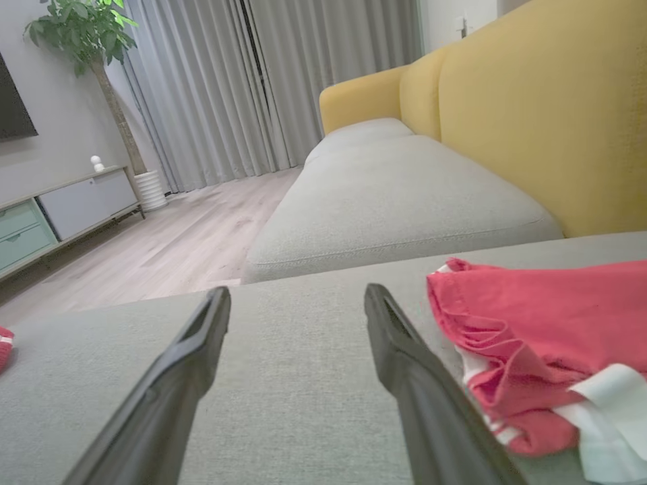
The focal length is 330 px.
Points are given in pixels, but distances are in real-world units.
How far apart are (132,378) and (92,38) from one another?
3422 mm

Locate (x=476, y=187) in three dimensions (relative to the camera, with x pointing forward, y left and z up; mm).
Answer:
(671, -291, 103)

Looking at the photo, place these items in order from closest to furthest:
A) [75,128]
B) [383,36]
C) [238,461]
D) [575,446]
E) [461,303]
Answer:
[575,446], [238,461], [461,303], [75,128], [383,36]

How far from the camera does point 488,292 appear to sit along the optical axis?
238 mm

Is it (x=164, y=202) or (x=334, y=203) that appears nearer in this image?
(x=334, y=203)

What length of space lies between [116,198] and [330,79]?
226.7 centimetres

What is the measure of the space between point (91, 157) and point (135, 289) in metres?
2.016

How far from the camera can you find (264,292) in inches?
15.90

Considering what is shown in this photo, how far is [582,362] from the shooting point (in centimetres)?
18.9

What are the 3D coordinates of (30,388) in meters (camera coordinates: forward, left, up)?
(0.295, 0.298, -0.148)

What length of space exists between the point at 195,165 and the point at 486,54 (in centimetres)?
344.6

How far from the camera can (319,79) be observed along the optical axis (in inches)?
133.10

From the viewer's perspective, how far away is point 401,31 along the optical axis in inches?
125.69

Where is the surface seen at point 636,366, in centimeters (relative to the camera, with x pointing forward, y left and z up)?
(18.3, -17.0, -6.8)

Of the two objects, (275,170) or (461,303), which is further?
(275,170)

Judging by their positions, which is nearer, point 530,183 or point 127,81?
point 530,183

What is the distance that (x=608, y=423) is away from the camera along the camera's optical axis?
16.1 centimetres

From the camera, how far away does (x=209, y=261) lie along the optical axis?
5.215 feet

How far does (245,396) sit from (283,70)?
363.2cm

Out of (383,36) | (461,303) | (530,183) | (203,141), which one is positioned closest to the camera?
(461,303)

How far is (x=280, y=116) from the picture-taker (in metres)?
3.524

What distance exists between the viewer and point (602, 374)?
173 mm

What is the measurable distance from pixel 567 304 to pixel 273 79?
12.001 ft
